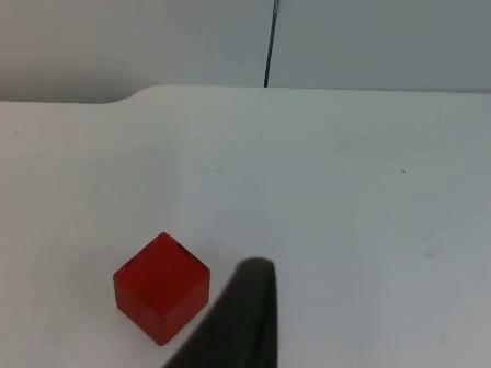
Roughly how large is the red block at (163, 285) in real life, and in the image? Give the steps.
True span ≈ 6.5 cm
Opposite edges: (130, 318), (193, 256)
Span in the image = √((193 - 130)² + (318 - 256)²) = 88 px
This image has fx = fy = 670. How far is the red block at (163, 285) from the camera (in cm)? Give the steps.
Distance = focal length × true span / span in the image = 670 × 6.5 / 88 = 49.5 cm
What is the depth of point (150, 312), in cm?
46.8
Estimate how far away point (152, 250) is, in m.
0.494
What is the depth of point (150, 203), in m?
0.580
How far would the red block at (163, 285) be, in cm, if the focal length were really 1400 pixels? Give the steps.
Distance = focal length × true span / span in the image = 1400 × 6.5 / 88 = 103.4 cm
